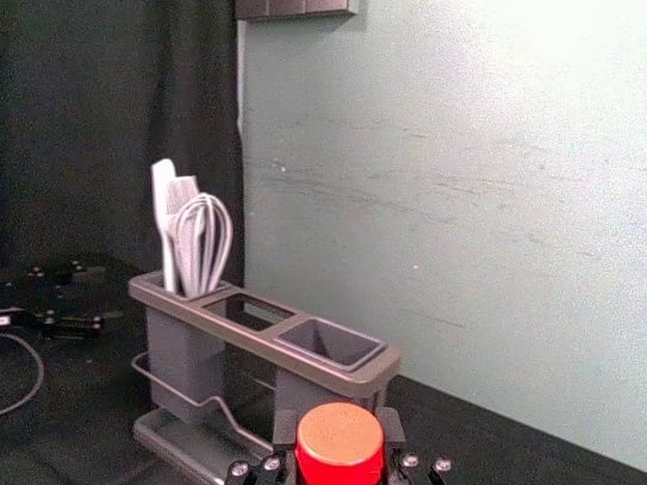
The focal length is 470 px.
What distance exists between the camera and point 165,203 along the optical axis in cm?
38.5

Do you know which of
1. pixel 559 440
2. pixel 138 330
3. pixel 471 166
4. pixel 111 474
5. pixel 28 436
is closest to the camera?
pixel 111 474

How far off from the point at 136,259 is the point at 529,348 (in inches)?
31.35

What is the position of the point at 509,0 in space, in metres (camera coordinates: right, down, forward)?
(0.273, -0.356, 0.704)

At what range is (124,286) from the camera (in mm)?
789

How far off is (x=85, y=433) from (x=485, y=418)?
0.416m

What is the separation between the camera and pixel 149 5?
0.869 metres

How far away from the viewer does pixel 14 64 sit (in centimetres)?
75.5

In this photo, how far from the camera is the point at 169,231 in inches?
15.54

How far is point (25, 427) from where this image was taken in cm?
43.8

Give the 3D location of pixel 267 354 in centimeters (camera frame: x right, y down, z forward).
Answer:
(-3.8, 7.5, 31.3)

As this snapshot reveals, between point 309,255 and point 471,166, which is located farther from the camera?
point 309,255

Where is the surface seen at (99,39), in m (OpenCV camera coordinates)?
(-0.404, -0.365, 0.832)

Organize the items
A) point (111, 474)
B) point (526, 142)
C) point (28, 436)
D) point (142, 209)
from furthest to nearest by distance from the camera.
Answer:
1. point (142, 209)
2. point (526, 142)
3. point (28, 436)
4. point (111, 474)

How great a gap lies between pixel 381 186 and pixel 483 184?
0.183 metres

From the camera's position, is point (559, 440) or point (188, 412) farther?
point (559, 440)

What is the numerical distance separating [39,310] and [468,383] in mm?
710

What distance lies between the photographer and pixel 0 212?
2.616 ft

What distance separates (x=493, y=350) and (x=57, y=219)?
0.839 meters

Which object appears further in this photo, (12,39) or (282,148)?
(282,148)

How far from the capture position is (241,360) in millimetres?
593

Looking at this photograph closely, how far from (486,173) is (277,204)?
0.449 meters

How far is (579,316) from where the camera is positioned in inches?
28.97
